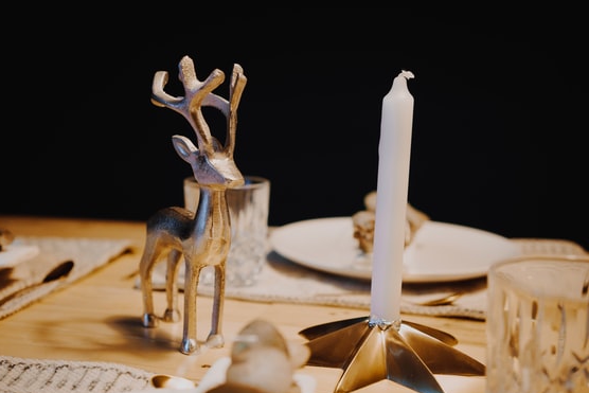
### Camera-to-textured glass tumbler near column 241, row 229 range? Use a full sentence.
The distance between the lens and the textured glass tumbler near column 241, row 229 is 0.923 m.

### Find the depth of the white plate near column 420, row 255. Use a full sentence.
The camera sees the white plate near column 420, row 255 at a depth of 1.006 m.

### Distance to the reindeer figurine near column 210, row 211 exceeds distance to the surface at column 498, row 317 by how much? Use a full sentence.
Relative to the surface at column 498, row 317, the reindeer figurine near column 210, row 211 is further back by 0.138 m.

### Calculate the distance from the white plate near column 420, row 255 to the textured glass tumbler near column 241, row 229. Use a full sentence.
Going straight from the white plate near column 420, row 255 to the textured glass tumbler near column 241, row 229 covers 0.205 m.

